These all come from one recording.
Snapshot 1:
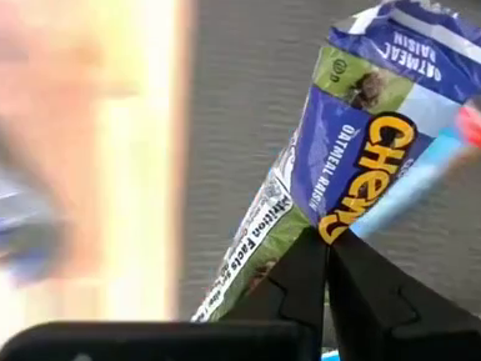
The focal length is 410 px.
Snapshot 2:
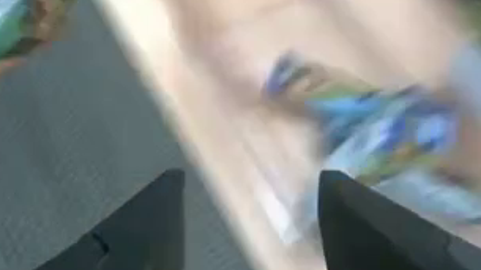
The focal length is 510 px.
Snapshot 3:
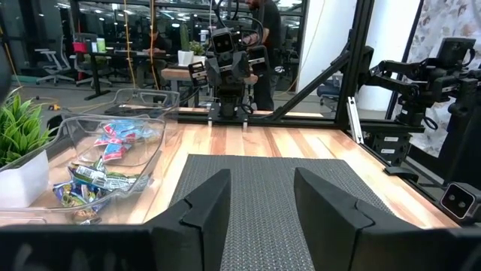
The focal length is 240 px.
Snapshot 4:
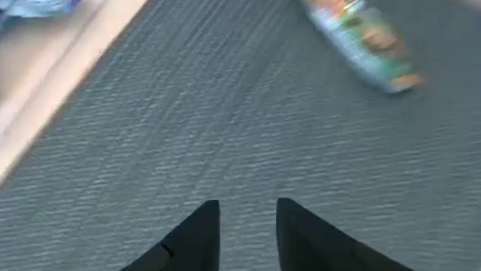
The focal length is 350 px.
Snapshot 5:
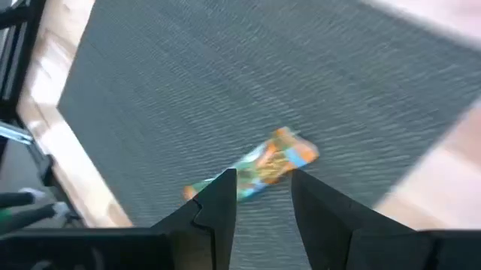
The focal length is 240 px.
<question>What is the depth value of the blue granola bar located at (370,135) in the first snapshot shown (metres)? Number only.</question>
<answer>0.082</answer>
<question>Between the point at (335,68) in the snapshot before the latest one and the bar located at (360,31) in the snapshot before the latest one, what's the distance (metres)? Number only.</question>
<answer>0.036</answer>
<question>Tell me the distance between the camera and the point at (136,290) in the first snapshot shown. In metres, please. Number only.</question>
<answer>0.251</answer>
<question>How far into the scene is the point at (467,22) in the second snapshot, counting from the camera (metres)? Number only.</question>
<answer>0.441</answer>
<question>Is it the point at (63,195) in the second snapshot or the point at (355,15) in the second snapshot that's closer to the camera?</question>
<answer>point at (63,195) in the second snapshot</answer>
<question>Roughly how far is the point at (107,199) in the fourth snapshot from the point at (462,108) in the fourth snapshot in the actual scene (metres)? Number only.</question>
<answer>0.303</answer>
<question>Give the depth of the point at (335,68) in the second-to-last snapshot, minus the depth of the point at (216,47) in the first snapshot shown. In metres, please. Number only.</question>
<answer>0.066</answer>
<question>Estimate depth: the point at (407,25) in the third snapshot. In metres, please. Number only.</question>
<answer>2.812</answer>
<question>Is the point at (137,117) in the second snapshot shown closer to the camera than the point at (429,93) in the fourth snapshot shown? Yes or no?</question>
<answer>no</answer>
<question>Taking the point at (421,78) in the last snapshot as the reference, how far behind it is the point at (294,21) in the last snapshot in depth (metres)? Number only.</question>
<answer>0.050</answer>
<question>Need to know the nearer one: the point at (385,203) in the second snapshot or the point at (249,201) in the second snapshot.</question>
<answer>point at (385,203) in the second snapshot</answer>
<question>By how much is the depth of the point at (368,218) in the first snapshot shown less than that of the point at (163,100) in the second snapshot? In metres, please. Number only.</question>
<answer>0.175</answer>
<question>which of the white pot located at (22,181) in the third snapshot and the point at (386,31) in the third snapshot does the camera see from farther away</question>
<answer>point at (386,31) in the third snapshot</answer>
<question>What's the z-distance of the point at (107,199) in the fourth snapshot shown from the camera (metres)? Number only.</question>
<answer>0.268</answer>
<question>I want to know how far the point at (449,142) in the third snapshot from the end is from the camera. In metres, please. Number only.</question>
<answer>2.144</answer>
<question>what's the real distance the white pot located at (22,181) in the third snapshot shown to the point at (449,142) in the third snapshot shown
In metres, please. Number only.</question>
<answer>2.813</answer>
